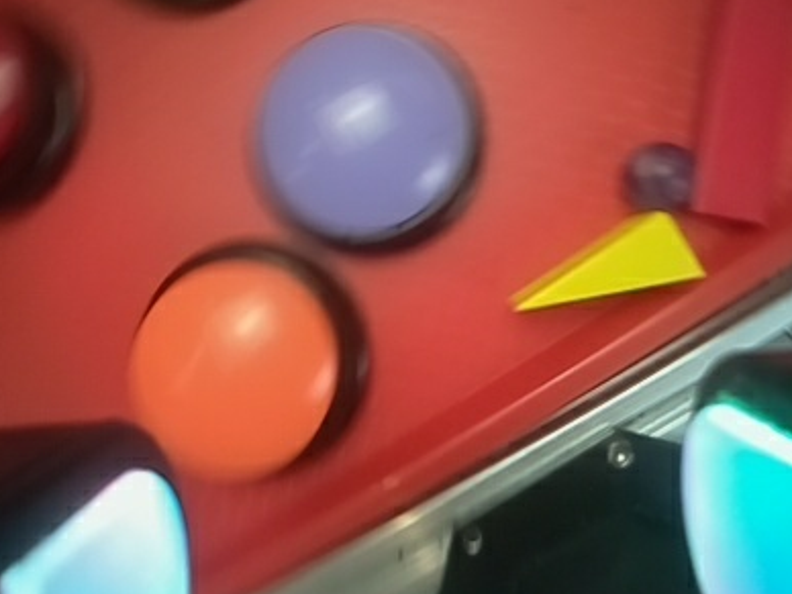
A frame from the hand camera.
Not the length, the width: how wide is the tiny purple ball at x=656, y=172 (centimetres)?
~2.4 centimetres.

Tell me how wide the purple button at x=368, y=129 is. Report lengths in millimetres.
~79 millimetres.

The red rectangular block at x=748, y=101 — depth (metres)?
~0.250 metres.

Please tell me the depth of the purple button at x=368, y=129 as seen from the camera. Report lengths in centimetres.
~23.3 centimetres.

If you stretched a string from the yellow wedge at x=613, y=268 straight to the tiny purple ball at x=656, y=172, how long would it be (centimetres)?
~3.9 centimetres.

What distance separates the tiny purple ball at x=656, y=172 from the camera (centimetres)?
~24.0 centimetres.

